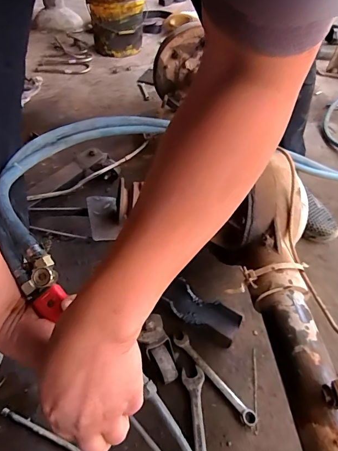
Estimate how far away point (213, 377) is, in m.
0.66
